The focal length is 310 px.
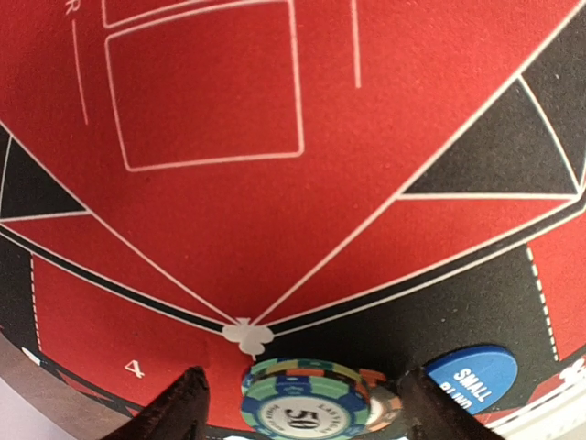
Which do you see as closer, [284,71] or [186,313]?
[284,71]

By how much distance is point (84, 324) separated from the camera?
0.10 meters

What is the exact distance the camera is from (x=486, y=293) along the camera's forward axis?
0.08 metres

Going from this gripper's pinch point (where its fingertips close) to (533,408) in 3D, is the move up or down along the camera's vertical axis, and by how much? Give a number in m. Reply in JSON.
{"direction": "down", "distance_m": 0.046}

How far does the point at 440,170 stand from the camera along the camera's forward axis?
65 millimetres

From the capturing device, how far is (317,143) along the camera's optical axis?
6.5 cm

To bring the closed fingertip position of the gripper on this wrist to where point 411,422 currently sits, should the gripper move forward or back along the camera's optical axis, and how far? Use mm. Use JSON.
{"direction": "back", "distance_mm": 23}

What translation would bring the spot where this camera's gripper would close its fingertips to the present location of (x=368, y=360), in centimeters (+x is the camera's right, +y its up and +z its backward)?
(2.1, 0.8, -0.2)

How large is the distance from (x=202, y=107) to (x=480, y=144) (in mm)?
64

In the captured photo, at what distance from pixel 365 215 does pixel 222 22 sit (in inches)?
2.14

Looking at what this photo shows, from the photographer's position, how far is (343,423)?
80 mm

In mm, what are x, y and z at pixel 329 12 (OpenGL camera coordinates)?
(6, 44, -52)

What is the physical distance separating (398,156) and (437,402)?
0.06 meters

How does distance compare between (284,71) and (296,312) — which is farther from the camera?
(296,312)

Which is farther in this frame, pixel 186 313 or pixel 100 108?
pixel 186 313

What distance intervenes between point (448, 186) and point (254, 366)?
0.274 ft

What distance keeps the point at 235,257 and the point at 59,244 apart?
6.5cm

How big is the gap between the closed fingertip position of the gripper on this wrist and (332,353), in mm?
15

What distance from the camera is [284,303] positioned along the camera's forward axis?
8.6 centimetres

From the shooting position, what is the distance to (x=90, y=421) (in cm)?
16.1

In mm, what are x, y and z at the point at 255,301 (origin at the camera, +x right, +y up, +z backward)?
(-13, -21, -86)

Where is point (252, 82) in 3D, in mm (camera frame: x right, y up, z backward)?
(-10, 31, -59)

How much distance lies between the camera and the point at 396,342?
0.298ft

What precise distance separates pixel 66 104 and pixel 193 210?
48 mm

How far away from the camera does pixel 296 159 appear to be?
0.07m
